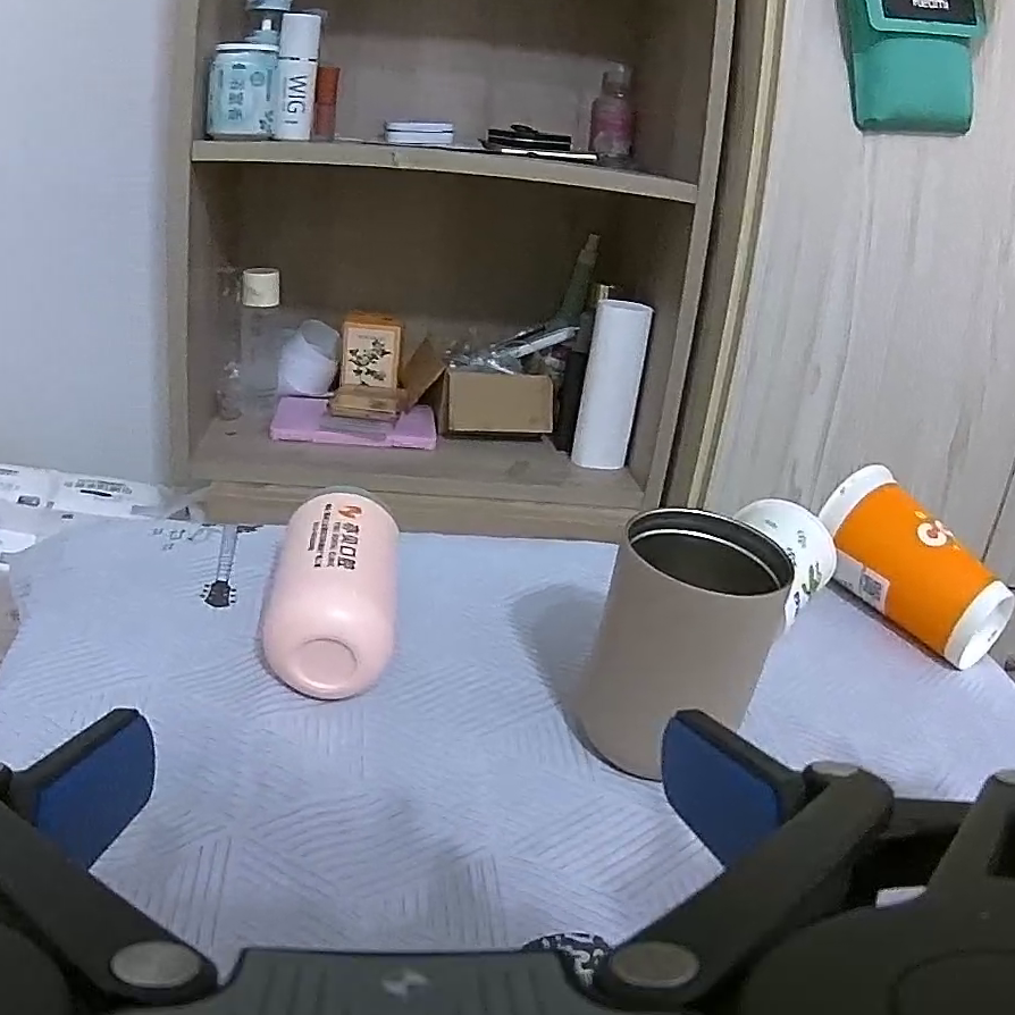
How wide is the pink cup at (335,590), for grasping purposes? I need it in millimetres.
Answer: I'd put it at 60 millimetres.
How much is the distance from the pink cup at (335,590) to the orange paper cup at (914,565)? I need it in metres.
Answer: Roughly 0.36 metres in a straight line.
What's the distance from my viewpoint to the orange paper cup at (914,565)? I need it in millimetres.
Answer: Maybe 454 millimetres.
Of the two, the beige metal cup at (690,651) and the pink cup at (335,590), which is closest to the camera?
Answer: The closer one is the beige metal cup.
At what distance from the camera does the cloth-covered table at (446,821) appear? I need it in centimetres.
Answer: 32 centimetres or so.
